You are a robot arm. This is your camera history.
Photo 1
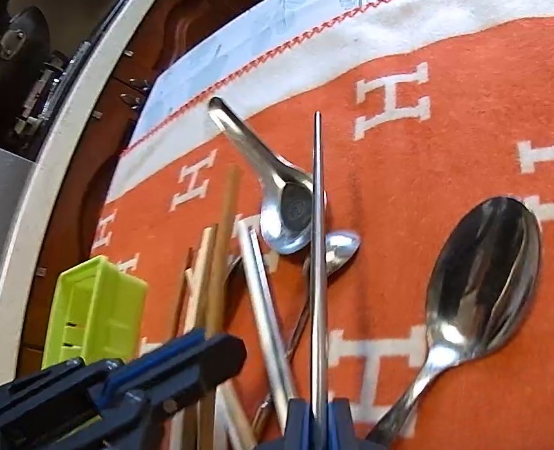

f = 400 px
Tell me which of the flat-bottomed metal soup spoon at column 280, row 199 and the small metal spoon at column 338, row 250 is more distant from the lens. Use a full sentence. For the flat-bottomed metal soup spoon at column 280, row 199 versus the small metal spoon at column 338, row 250, the deeper object is the flat-bottomed metal soup spoon.
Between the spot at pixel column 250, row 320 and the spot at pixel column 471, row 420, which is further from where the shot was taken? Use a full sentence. Between the spot at pixel column 471, row 420 and the spot at pixel column 250, row 320, the one lying at greater depth is the spot at pixel column 250, row 320.
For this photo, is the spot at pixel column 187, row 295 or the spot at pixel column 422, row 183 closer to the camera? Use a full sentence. Of the spot at pixel column 187, row 295 and the spot at pixel column 422, row 183, the camera is closer to the spot at pixel column 422, row 183.
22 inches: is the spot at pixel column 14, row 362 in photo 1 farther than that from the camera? no
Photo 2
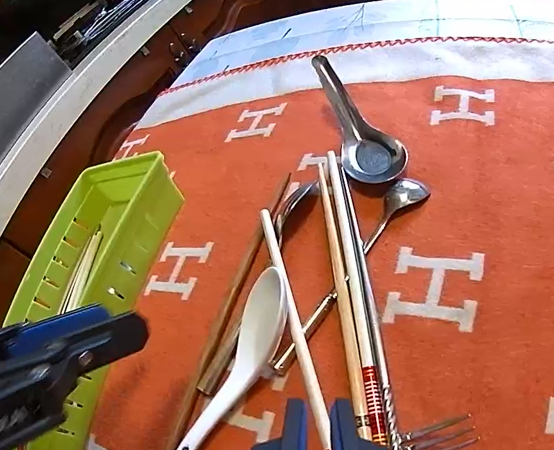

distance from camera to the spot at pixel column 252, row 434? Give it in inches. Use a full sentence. From the look of it, the spot at pixel column 252, row 434 is 7.0 inches from the camera.
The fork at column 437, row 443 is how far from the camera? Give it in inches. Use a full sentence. From the viewpoint of this photo, the fork at column 437, row 443 is 5.4 inches away.
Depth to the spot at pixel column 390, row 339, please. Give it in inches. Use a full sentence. The camera sees the spot at pixel column 390, row 339 at a depth of 7.0 inches.
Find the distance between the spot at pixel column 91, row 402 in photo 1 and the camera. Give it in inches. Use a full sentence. From the lens, the spot at pixel column 91, row 402 in photo 1 is about 5.2 inches away.
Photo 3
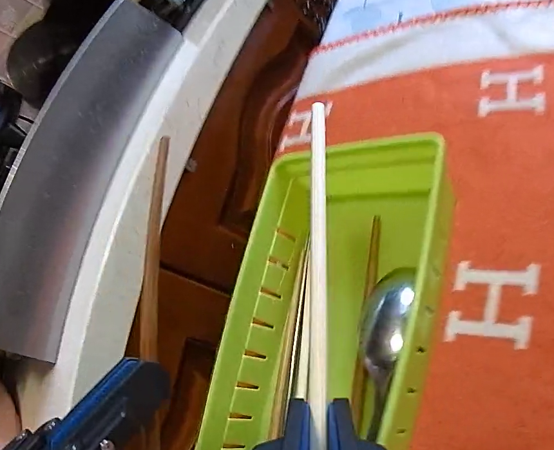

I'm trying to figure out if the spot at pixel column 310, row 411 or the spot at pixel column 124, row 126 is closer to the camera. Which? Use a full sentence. Between the spot at pixel column 310, row 411 and the spot at pixel column 124, row 126, the one that comes first in depth is the spot at pixel column 310, row 411.
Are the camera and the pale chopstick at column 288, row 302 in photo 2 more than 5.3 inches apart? yes
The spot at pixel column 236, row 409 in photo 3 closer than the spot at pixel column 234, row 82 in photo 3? yes
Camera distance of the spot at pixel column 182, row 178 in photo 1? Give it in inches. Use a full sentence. From the lens, the spot at pixel column 182, row 178 in photo 1 is about 13.0 inches away.
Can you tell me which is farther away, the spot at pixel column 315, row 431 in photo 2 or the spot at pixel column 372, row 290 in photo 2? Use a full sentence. Seen from the camera, of the spot at pixel column 315, row 431 in photo 2 and the spot at pixel column 372, row 290 in photo 2 the further one is the spot at pixel column 372, row 290 in photo 2.
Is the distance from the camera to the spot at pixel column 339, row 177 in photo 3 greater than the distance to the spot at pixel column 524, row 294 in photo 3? yes
